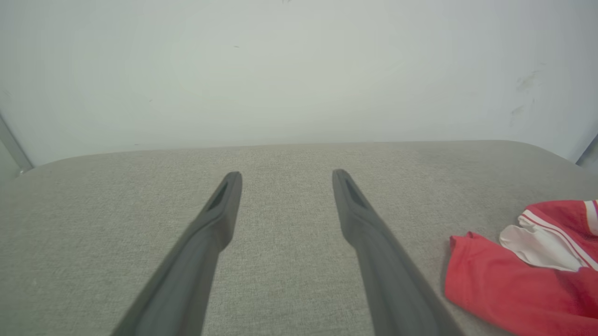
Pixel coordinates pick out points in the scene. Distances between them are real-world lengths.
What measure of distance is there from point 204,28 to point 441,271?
22.00 inches

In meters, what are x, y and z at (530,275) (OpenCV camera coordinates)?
(0.211, 0.104, 0.195)

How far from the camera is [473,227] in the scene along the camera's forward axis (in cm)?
26.9

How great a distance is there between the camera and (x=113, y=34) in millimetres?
440

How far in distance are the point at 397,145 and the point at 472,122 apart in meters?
0.413

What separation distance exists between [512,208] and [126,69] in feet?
2.388

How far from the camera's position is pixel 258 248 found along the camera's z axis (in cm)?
23.2

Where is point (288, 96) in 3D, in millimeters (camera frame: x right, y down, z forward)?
(-23, -157, 558)

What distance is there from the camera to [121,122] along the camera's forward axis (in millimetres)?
529

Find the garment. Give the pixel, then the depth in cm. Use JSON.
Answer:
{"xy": [504, 284], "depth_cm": 19.2}

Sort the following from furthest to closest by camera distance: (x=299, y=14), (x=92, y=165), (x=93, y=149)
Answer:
(x=93, y=149) → (x=299, y=14) → (x=92, y=165)

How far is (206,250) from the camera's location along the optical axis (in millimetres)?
68

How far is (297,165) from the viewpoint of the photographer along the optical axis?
37.0 cm

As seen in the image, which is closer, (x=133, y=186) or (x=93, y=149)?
(x=133, y=186)

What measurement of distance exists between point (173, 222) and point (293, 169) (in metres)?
0.177

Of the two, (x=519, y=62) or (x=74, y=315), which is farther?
(x=519, y=62)

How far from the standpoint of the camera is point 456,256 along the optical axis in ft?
0.699

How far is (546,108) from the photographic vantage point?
28.12 inches
